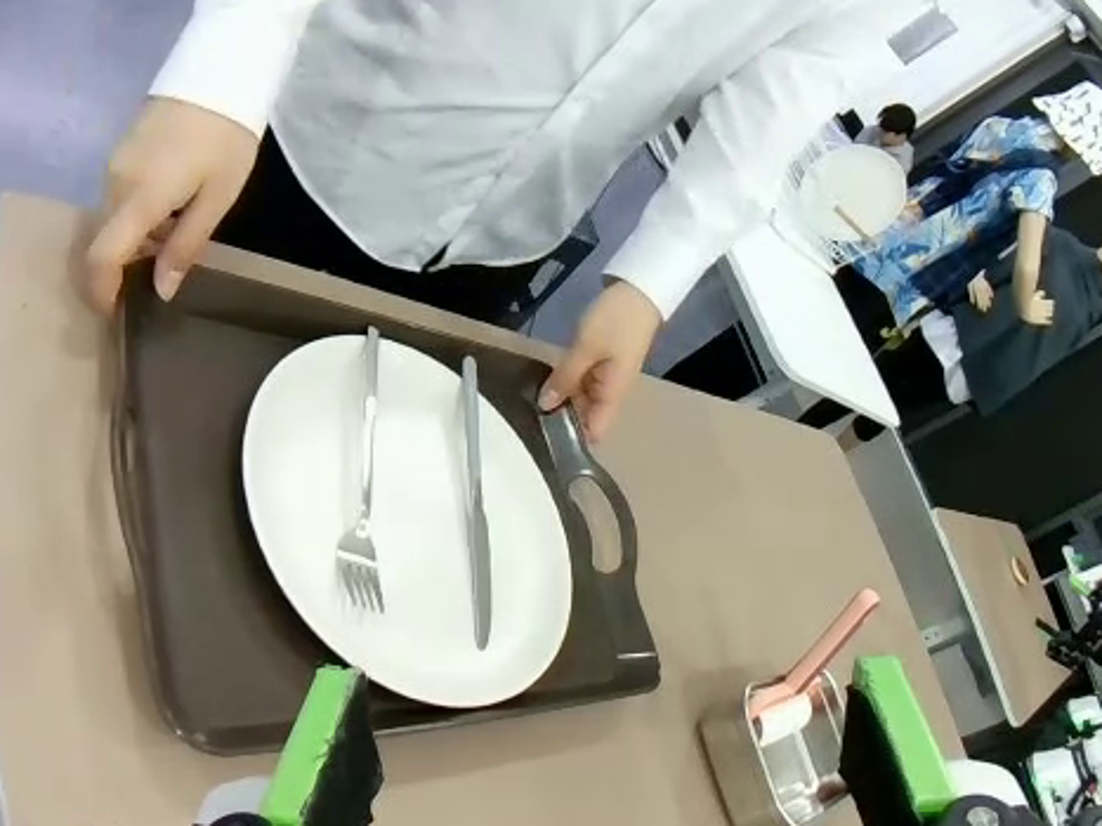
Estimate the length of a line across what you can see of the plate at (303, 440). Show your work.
Actual size ~ 25.3 cm
Opposite edges: (265, 381), (549, 665)
Size in the image = sqrt((549 - 265)**2 + (665 - 381)**2) = 402 px
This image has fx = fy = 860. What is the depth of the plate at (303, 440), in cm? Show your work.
Distance = focal length * actual size / size in the image = 860 * 25.3 / 402 = 54.1 cm
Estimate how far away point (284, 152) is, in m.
0.63
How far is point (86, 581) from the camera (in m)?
0.36
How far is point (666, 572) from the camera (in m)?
0.75
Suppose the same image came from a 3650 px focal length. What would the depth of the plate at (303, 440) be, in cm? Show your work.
Distance = focal length * actual size / size in the image = 3650 * 25.3 / 402 = 229.7 cm
